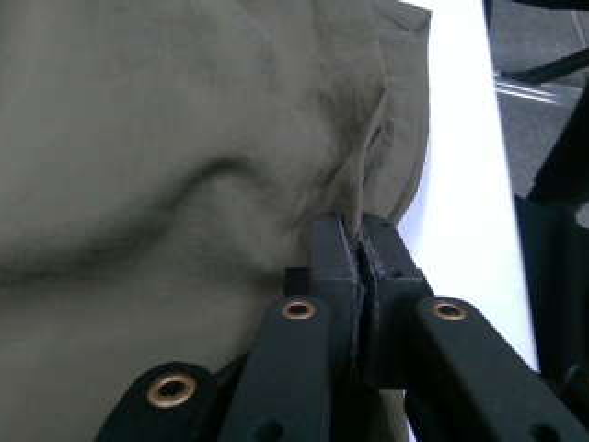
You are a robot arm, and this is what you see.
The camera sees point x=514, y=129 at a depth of 106cm.
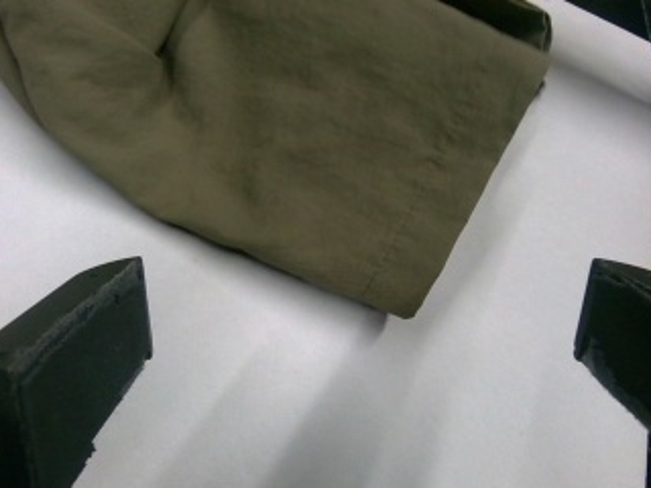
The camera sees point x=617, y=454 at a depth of 15cm.
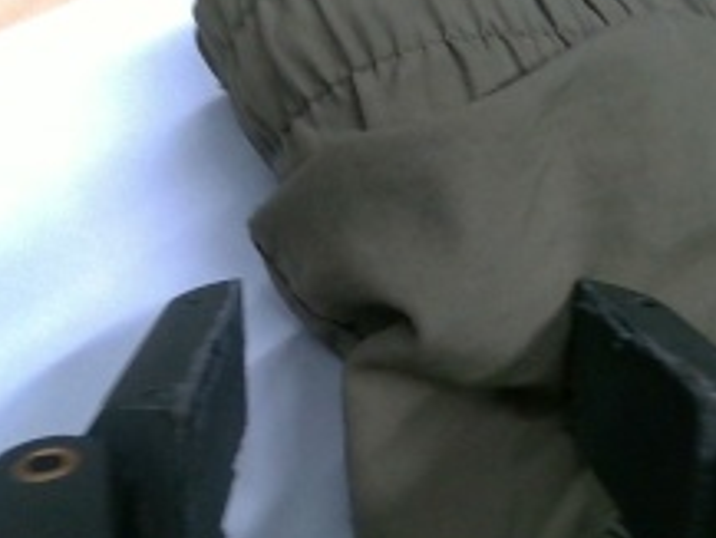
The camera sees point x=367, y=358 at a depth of 9cm.
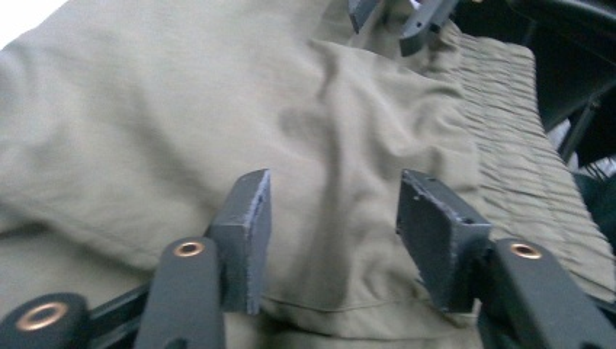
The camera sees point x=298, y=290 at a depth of 12cm.
